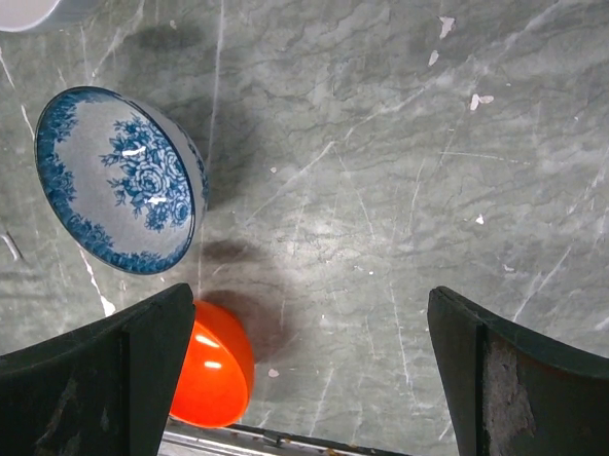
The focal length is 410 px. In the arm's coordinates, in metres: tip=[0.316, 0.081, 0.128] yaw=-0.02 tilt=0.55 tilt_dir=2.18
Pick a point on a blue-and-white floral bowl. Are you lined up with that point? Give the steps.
Blue-and-white floral bowl: pixel (124, 180)
Going straight down, the gripper lands at: (387, 193)
Offset right in the image ~ -0.189 m
Offset up in the image ~ -0.005 m (as if seen from straight overhead; perspective puts the point's pixel above the landing spot)
Image right, in the arm's axes = (cos(yaw), sin(yaw)) = (cos(-0.02), sin(-0.02)) = (1.000, -0.020)
Image up, in the arm's axes = (-sin(yaw), cos(yaw)) = (0.020, 1.000)
Move = offset right * image right + offset up * image up = -0.189 * (1.000, -0.020) + (-0.005) * (0.020, 1.000) = (-0.189, -0.001) m
Goal = tip + move = (0.316, 0.081) + (-0.189, -0.001) = (0.127, 0.080) m
Distance to move = sqrt((-0.189)**2 + (-0.001)**2) = 0.189 m
Lined up (within 0.02 m)? 0.189 >= 0.02, so no
